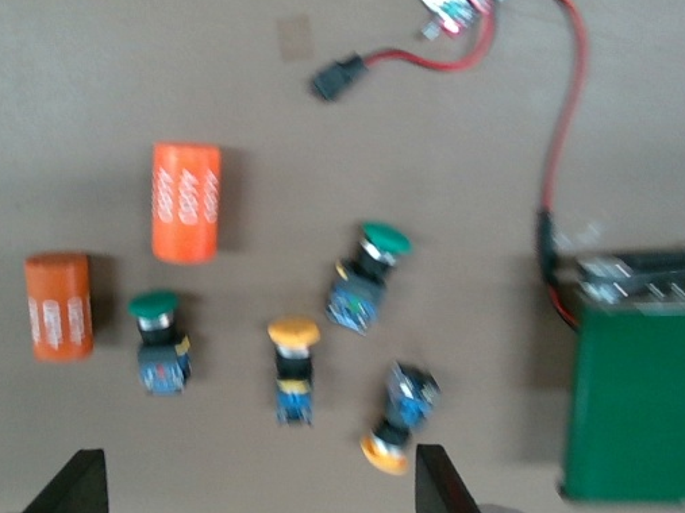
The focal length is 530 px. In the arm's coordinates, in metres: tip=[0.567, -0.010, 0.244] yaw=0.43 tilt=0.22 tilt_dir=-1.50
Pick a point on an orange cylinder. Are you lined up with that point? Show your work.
Orange cylinder: pixel (57, 276)
Spot straight below the gripper: (310, 244)
Gap right in the image ≈ -0.186 m
Gap up in the image ≈ -0.014 m
Image right, in the arm's axes = (cos(yaw), sin(yaw)) = (cos(0.43), sin(0.43)) = (0.909, 0.417)
Image up, in the arm's axes = (-sin(yaw), cos(yaw)) = (-0.417, 0.909)
Move = gap right * image right + gap up * image up = -0.186 * (0.909, 0.417) + (-0.014) * (-0.417, 0.909) = (-0.163, -0.090) m
Goal = tip + move = (0.567, -0.010) + (-0.163, -0.090) = (0.404, -0.100) m
Length of the move = sqrt((-0.163)^2 + (-0.090)^2) = 0.186 m
Lined up (within 0.02 m)? 0.186 >= 0.02, so no
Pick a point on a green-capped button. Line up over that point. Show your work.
Green-capped button: pixel (150, 305)
Spot straight below the gripper: (310, 244)
Gap right in the image ≈ -0.123 m
Gap up in the image ≈ -0.042 m
Image right, in the arm's axes = (cos(yaw), sin(yaw)) = (cos(0.43), sin(0.43)) = (0.909, 0.417)
Image up, in the arm's axes = (-sin(yaw), cos(yaw)) = (-0.417, 0.909)
Move = gap right * image right + gap up * image up = -0.123 * (0.909, 0.417) + (-0.042) * (-0.417, 0.909) = (-0.094, -0.089) m
Goal = tip + move = (0.567, -0.010) + (-0.094, -0.089) = (0.473, -0.099) m
Length of the move = sqrt((-0.094)^2 + (-0.089)^2) = 0.129 m
Already lined up (within 0.02 m)? 0.129 >= 0.02, so no
